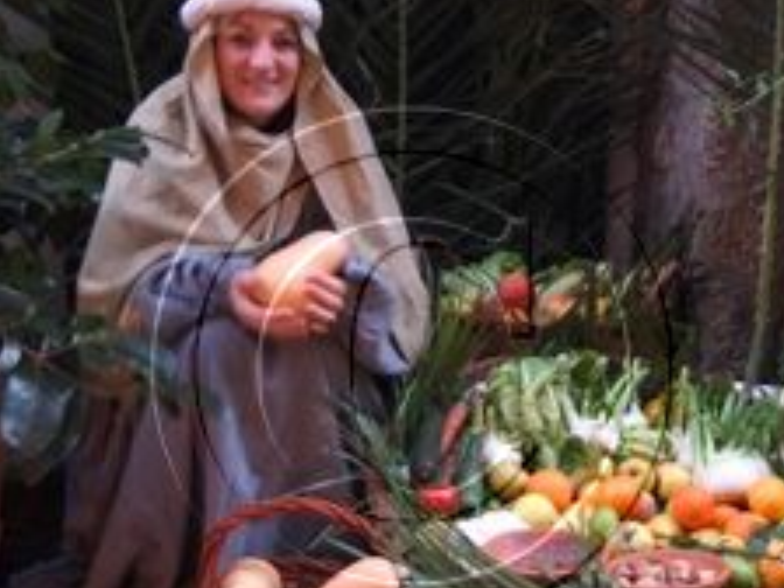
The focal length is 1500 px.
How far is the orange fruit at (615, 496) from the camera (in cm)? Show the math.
Endpoints: (593, 494), (641, 494)
Real span ≈ 9.2 cm
Apparent span = 641 - 593 = 48 px
Depth = focal length · real span / apparent span = 1500 · 9.2 / 48 = 287.5 cm
